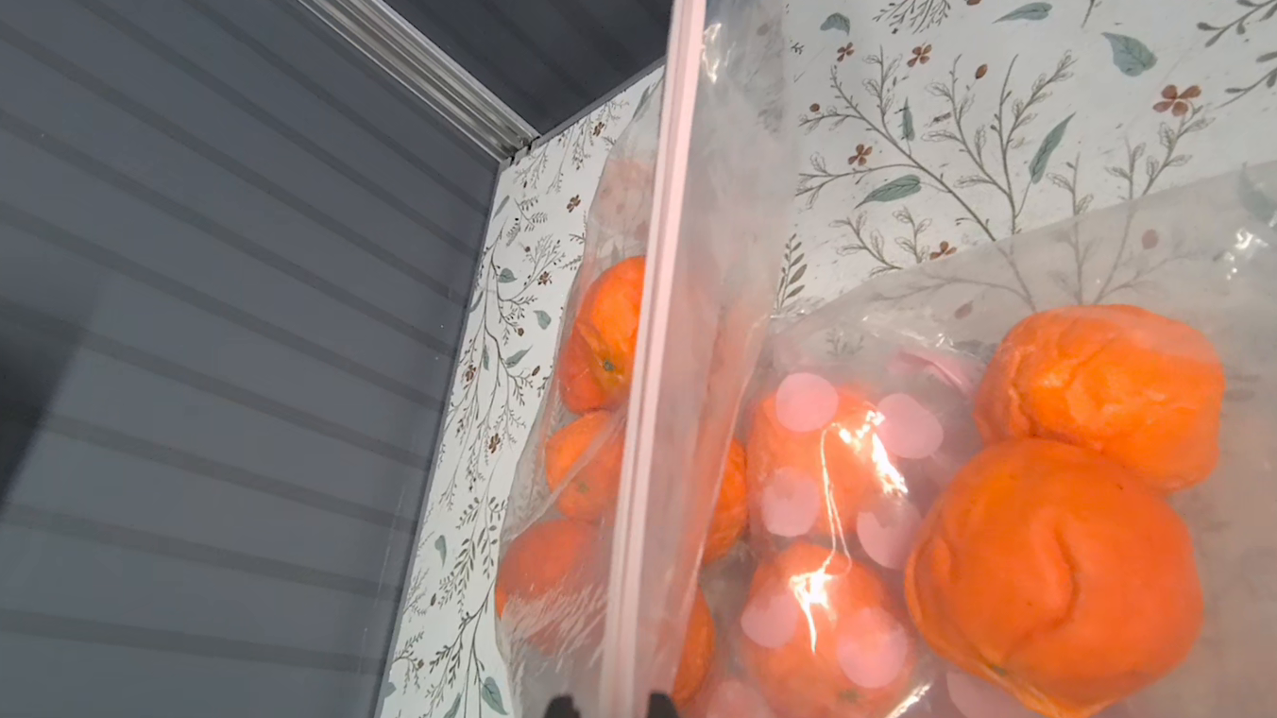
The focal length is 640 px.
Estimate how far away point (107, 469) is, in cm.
43.2
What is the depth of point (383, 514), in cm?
57.4
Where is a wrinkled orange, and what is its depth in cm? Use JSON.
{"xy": [824, 633], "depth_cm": 21.5}
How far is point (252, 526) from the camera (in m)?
0.492
